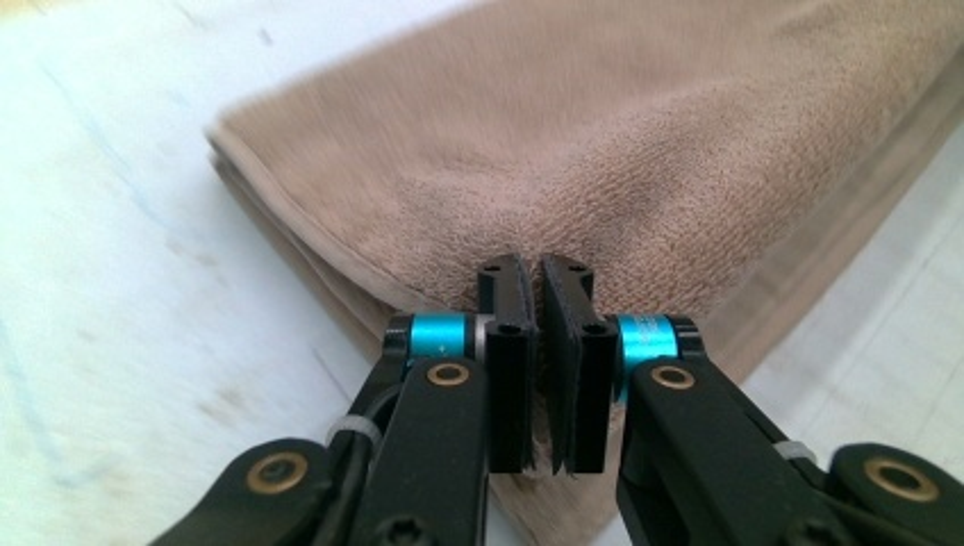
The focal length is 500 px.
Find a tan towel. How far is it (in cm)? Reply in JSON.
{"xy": [630, 135], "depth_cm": 17.6}
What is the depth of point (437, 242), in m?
0.153
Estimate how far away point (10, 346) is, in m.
0.150
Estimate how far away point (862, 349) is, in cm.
16.7
